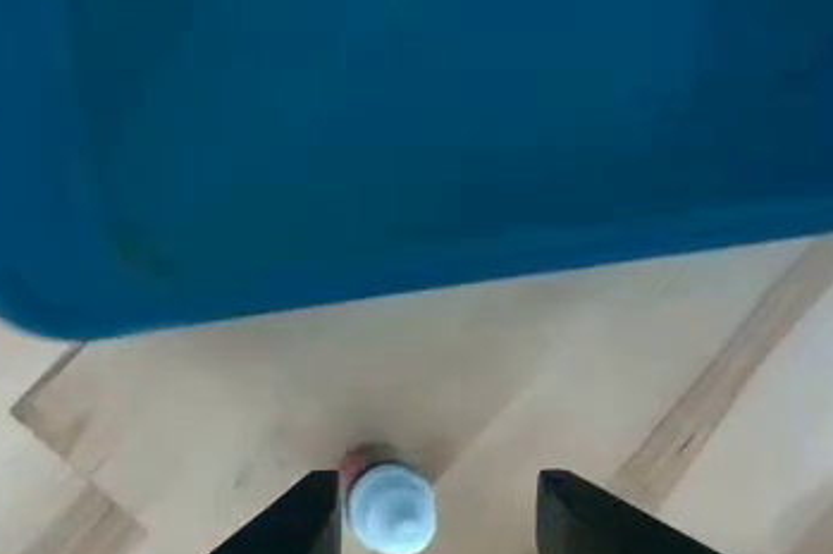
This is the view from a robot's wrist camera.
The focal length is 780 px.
> Tool tip moves 5 centimetres along its heading. Still short of the blue tray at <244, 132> afterwards? Yes or no?
yes
> After going 8 centimetres forward, am I still short of the white cap at <392, 502>? Yes or no?
no
> How big is the sideways gap from the hand to the blue tray, and which way (cm)?
left by 4.3 centimetres
> Which direction and how far sideways to align the fingertips with the white cap at <392, 502> (cm)?
left by 0.8 centimetres
